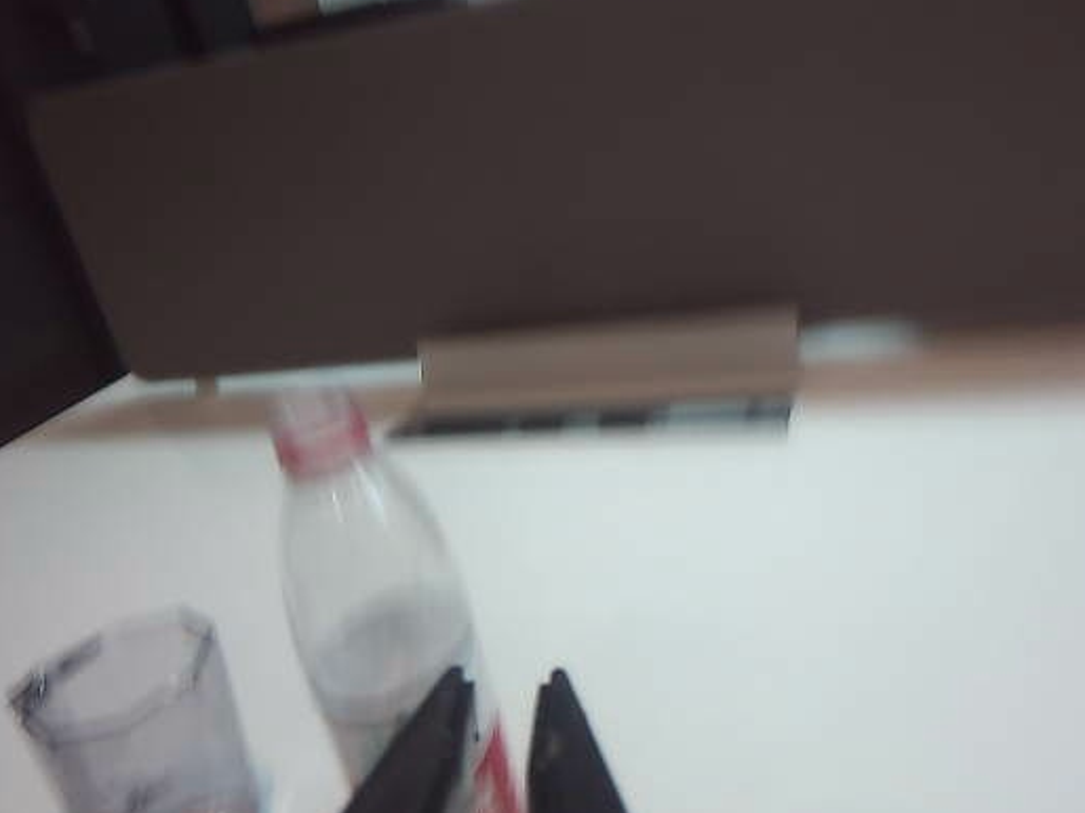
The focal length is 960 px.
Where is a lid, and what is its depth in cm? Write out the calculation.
Location: (321, 432)
Edges: (275, 437), (367, 424)
Span in the image = sqrt((367 - 275)^2 + (437 - 424)^2) = 93 px
True span ≈ 3.1 cm
Depth = focal length * true span / span in the image = 960 * 3.1 / 93 = 32.0 cm
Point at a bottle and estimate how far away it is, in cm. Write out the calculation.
Location: (378, 605)
Edges: (298, 646), (467, 600)
Span in the image = sqrt((467 - 298)^2 + (646 - 600)^2) = 175 px
True span ≈ 6.0 cm
Depth = focal length * true span / span in the image = 960 * 6.0 / 175 = 32.9 cm
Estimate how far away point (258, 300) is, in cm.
101.3
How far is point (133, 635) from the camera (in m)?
0.457
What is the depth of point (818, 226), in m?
0.784
